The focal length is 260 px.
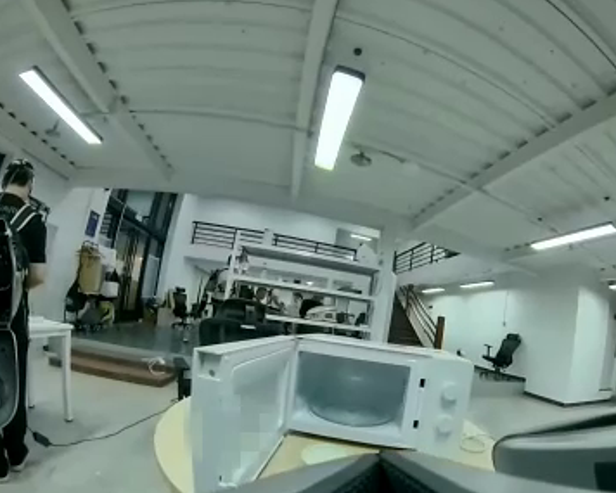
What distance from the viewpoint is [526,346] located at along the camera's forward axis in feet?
12.459

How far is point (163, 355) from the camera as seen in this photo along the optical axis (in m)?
3.478

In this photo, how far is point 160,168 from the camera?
12.079 feet

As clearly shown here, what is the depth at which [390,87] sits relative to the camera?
2.030 metres

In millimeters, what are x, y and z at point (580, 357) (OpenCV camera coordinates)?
(4936, 1730, 2847)

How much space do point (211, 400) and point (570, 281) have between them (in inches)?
228.47

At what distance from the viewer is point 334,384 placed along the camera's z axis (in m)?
0.774

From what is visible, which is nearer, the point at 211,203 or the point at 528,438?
the point at 528,438

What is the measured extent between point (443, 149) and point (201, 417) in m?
2.964

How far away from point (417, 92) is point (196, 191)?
324.3cm

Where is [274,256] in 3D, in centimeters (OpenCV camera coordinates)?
(-45.2, 13.3, 364.2)

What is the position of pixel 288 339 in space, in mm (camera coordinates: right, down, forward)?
(-50, 205, 571)

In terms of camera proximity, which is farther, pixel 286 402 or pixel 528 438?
pixel 286 402

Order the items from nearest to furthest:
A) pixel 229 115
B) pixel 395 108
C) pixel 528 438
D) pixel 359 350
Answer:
1. pixel 528 438
2. pixel 359 350
3. pixel 395 108
4. pixel 229 115

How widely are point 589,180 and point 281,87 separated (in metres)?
3.199

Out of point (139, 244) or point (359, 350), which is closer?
point (359, 350)

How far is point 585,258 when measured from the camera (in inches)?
124.32

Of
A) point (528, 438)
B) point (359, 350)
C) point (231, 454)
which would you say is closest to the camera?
point (528, 438)

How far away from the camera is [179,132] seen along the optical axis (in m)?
3.116

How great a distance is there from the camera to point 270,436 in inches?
18.33

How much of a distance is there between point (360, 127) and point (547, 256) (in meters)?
4.009

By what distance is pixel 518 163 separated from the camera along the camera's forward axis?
207.6 centimetres

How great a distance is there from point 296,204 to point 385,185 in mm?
1333
